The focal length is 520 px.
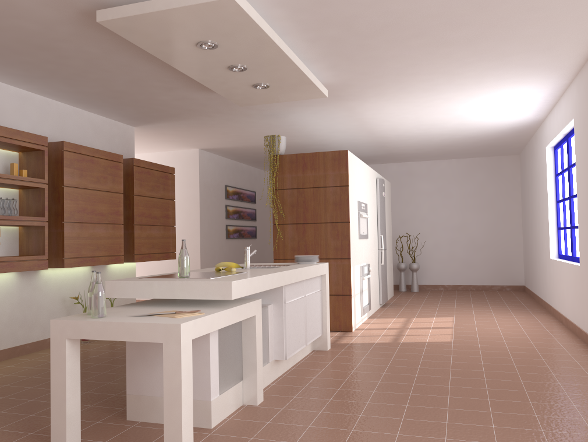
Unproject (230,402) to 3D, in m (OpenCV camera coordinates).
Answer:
(-0.37, 1.07, 3.05)

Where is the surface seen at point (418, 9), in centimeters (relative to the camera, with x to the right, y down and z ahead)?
(81, -138, 337)

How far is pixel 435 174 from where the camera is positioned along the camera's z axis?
998 centimetres

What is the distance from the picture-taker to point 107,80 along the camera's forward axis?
4676 millimetres

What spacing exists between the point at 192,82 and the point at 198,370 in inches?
114

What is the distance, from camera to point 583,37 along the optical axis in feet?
12.8

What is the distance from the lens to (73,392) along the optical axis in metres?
2.58

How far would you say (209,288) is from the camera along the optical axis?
2.84 metres

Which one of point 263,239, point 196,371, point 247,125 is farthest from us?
point 263,239

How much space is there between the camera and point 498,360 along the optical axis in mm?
4224

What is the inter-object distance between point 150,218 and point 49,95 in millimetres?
1777

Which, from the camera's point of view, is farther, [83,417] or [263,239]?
[263,239]

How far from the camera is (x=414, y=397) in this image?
3.29 m

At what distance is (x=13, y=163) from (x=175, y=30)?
215 cm

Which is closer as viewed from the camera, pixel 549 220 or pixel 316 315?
pixel 316 315

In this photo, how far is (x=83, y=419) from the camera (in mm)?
3002

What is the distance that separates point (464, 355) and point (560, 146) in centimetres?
328

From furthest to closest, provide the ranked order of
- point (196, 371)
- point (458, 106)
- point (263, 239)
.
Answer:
point (263, 239), point (458, 106), point (196, 371)

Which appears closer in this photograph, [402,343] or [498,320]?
[402,343]

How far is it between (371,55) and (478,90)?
5.44 ft

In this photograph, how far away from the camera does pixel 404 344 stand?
16.1 feet

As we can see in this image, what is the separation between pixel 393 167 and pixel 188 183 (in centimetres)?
419

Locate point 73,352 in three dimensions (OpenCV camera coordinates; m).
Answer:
(-1.11, 0.66, 2.59)
